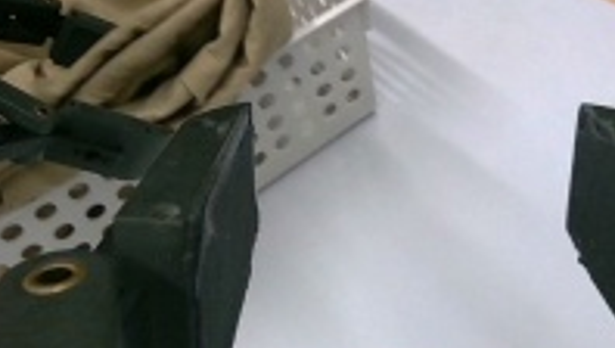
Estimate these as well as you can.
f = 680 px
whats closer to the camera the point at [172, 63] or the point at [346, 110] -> point at [172, 63]
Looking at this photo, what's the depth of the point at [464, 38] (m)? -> 0.393
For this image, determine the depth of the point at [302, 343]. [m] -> 0.300
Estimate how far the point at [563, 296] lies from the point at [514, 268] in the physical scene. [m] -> 0.024
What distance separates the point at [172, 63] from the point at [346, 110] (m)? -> 0.104
